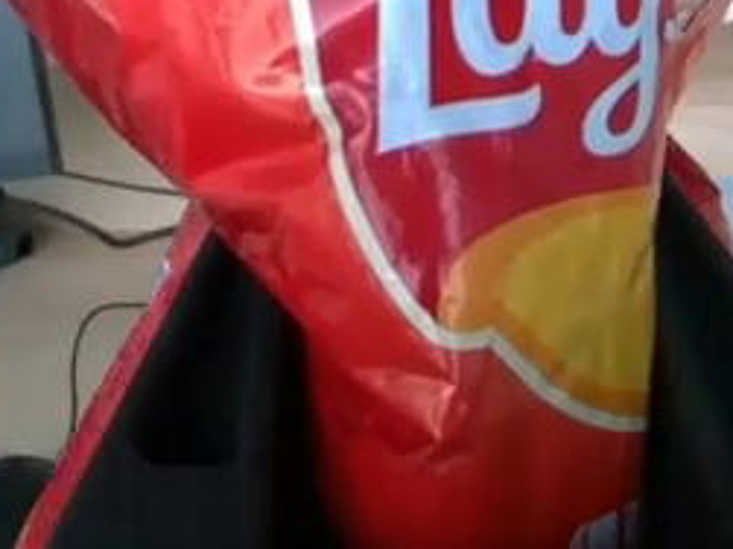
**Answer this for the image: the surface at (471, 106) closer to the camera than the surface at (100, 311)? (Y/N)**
Y

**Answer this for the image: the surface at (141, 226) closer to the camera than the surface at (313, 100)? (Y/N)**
N

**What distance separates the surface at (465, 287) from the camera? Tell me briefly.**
Maybe 7.5 centimetres.

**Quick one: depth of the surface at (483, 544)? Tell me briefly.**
Maybe 8.5 centimetres.

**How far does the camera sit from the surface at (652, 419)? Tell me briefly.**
About 9.0 centimetres from the camera.

